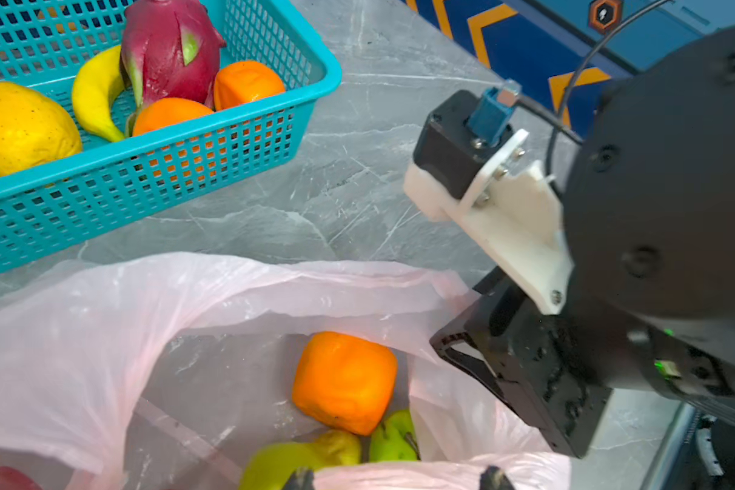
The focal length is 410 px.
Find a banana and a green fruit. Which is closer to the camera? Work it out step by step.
Banana: at (99, 85), depth: about 39.3 cm
Green fruit: at (333, 449), depth: about 27.3 cm
Comparison: 27.3 < 39.3
Answer: green fruit
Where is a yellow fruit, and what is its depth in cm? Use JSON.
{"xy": [10, 127], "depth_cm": 30.7}
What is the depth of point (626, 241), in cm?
8.9
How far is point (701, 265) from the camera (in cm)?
7.5
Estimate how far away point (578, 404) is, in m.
0.181
